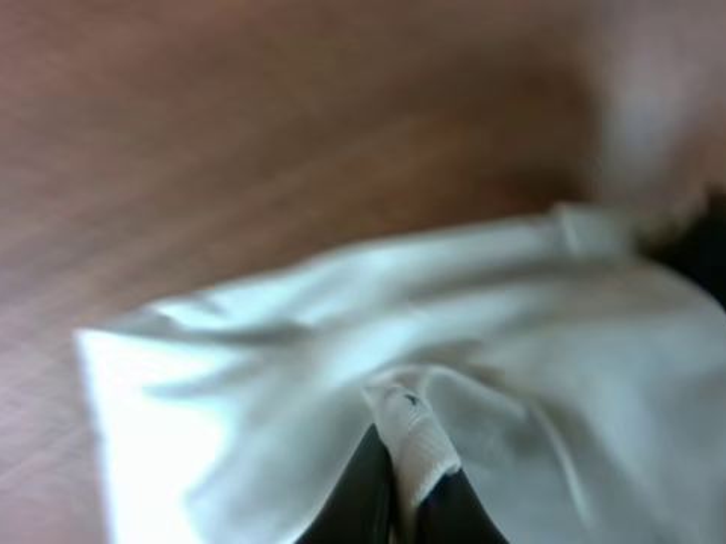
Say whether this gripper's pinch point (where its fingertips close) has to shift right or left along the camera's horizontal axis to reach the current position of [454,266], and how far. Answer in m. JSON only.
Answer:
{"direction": "right", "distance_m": 0.024}

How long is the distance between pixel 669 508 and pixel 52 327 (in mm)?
220

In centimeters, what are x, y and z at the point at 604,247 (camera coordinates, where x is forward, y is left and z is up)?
(17.7, -9.1, 0.9)

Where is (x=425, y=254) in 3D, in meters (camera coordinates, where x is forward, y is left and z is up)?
(0.169, -0.022, 0.006)

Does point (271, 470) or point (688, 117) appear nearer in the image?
point (271, 470)

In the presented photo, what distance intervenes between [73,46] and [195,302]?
0.088m

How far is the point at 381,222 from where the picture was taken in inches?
6.69

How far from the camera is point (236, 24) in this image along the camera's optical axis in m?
0.166

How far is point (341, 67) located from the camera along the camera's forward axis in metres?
0.169

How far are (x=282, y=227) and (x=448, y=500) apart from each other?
4.66 inches

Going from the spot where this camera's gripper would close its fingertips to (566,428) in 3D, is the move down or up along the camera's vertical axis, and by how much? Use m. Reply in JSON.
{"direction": "down", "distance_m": 0.019}

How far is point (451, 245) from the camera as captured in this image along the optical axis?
0.170 m

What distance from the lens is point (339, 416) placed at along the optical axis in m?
0.162

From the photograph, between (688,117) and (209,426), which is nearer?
(209,426)

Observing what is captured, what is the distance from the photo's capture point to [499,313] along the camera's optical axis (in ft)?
0.547

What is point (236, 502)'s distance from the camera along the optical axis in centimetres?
15.9

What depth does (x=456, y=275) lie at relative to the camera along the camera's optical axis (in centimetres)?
17.0

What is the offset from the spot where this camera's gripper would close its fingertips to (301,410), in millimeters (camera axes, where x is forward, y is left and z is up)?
(66, 28, -11)

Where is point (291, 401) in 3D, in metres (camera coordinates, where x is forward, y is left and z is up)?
(0.161, 0.023, -0.042)

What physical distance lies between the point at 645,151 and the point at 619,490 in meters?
0.128

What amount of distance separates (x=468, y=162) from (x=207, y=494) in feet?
0.461

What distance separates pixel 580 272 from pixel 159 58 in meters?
0.160

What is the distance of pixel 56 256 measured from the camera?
0.158 m

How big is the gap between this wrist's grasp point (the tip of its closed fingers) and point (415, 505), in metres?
0.028

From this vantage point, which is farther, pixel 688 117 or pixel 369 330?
pixel 688 117
